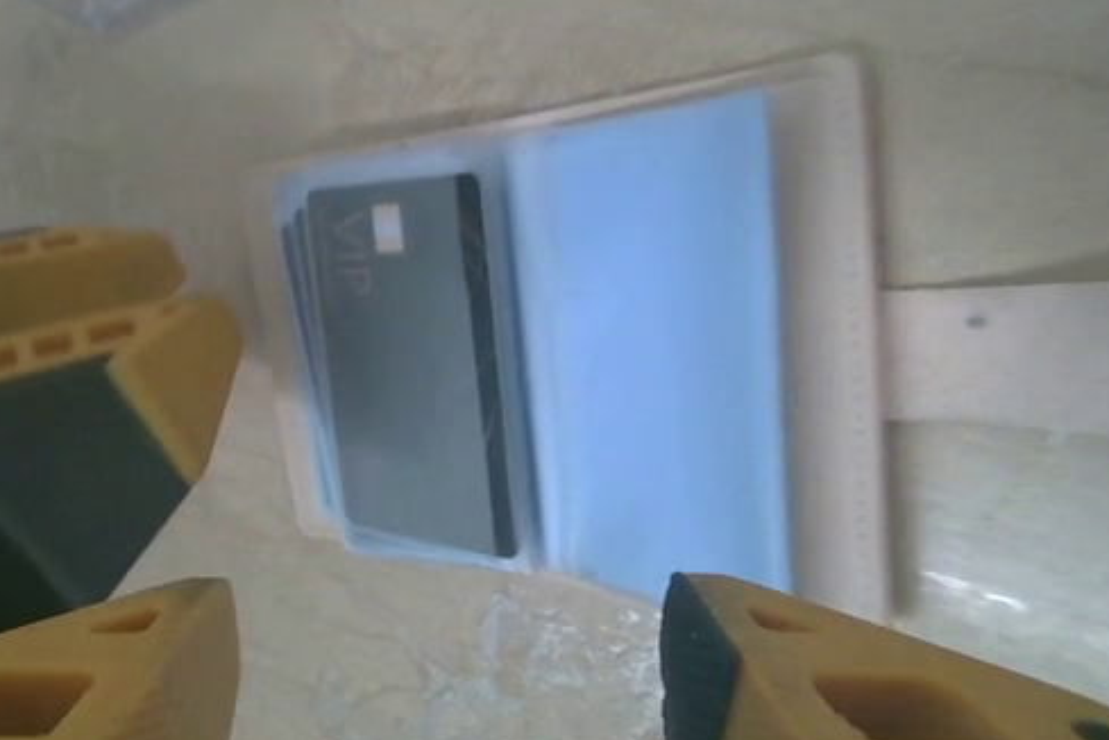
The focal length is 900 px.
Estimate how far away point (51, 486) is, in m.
0.176
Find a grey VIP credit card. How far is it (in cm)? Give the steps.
Position in the image: (400, 305)
Edges: (379, 185), (416, 542)
Size in pixels = √((416 - 379)² + (542 - 185)²) = 359 px
True size ≈ 8.7 cm
Distance = focal length × true size / size in pixels = 900 × 8.7 / 359 = 21.8 cm
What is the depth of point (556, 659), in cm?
21.1
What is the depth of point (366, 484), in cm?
22.9
